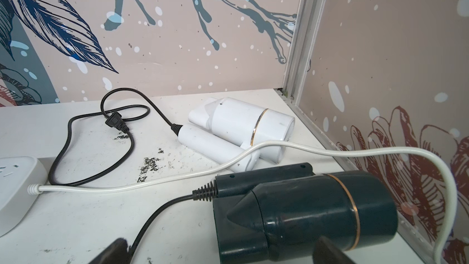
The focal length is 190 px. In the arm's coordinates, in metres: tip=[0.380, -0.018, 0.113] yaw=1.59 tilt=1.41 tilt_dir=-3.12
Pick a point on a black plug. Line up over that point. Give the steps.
Black plug: at (114, 122)
Spot straight below the gripper: below the image
Offset right in the image ≈ -0.191 m
Offset up in the image ≈ 0.239 m
Image right, in the arm's axes = (cos(yaw), sin(yaw)) = (cos(1.59), sin(1.59)) = (-0.019, 1.000)
Image up, in the arm's axes = (-sin(yaw), cos(yaw)) = (-1.000, -0.019)
Move = offset right × image right + offset up × image up = -0.191 × (-0.019, 1.000) + 0.239 × (-1.000, -0.019) = (-0.235, -0.196) m
Goal = tip + move = (0.380, -0.018) + (-0.235, -0.196) = (0.145, -0.214) m
Length of the move = √((-0.235)² + (-0.196)²) = 0.306 m
Lined up already (within 0.02 m)? 0.306 ≥ 0.02, so no
